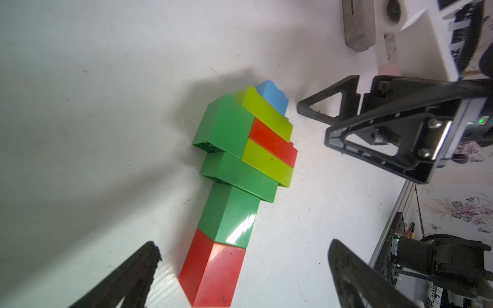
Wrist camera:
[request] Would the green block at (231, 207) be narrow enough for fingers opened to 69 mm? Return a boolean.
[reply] true
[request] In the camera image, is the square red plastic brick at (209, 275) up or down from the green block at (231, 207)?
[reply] down
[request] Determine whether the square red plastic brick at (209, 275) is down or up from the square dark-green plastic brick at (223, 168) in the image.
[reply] down
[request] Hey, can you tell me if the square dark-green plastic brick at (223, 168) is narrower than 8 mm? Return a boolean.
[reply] false
